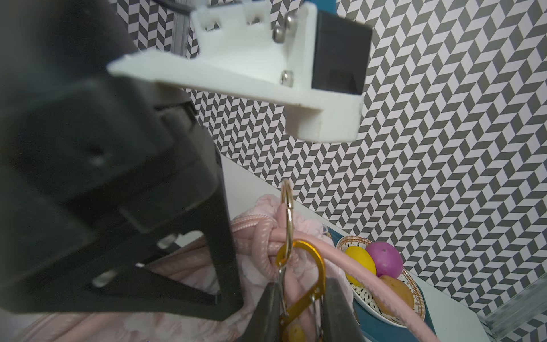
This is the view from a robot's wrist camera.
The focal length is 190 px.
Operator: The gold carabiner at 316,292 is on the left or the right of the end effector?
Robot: Right.
